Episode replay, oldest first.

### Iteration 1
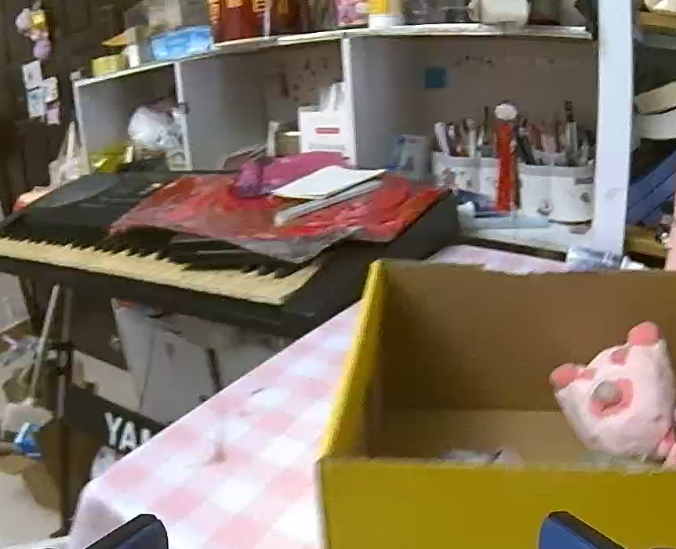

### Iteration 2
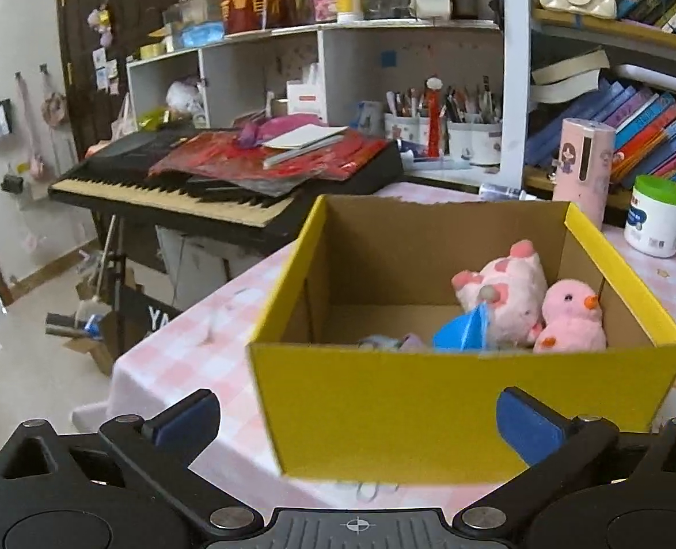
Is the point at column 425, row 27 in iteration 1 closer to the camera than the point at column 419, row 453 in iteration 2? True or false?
false
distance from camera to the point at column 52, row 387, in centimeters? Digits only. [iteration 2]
140.0
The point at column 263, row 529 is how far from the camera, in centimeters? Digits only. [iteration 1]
32.4
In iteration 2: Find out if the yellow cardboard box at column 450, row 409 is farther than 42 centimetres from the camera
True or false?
false
